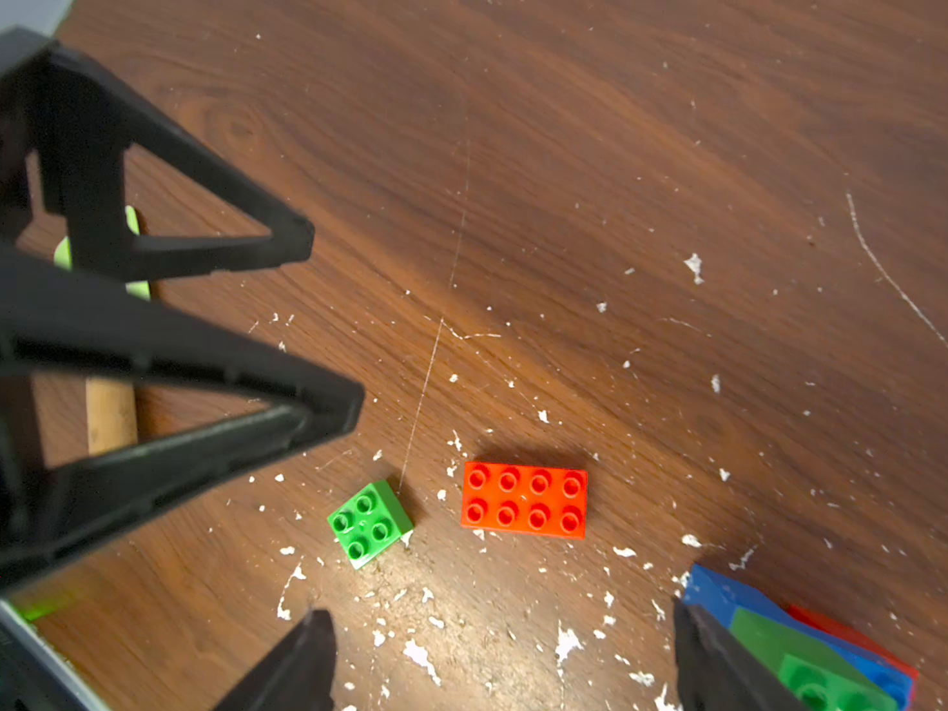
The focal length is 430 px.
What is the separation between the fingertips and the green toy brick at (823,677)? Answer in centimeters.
About 10.5 centimeters from the green toy brick at (823,677).
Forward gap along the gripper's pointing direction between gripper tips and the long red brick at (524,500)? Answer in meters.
Roughly 0.112 meters ahead of the tips.
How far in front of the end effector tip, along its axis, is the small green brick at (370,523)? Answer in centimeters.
About 11.6 centimeters, forward only.
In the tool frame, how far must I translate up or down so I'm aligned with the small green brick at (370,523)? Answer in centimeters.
The up/down offset of the small green brick at (370,523) from the tool axis, in gripper coordinates, is 7.6 centimeters down.
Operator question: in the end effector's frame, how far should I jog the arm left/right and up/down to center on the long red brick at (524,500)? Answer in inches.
In the gripper's frame, pointing the fingers straight at the long red brick at (524,500) calls for a shift of 0.6 inches to the right and 2.3 inches down.
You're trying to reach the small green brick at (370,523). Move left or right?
Hmm, left.
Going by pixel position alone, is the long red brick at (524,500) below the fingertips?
No.
